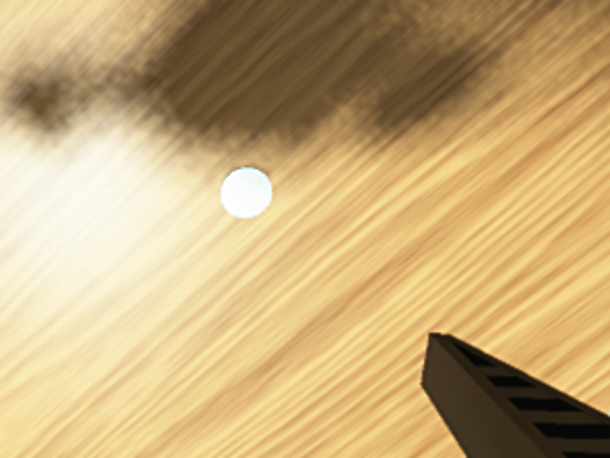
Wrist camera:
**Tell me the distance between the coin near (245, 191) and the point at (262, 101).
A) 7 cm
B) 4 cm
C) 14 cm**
B

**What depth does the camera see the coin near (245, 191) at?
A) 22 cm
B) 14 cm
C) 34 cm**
A

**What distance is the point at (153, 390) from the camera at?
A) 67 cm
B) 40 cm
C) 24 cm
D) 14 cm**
C

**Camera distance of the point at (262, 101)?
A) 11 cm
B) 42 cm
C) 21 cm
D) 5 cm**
C

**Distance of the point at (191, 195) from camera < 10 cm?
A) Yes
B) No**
B

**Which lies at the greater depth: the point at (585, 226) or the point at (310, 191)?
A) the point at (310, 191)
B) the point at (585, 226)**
B

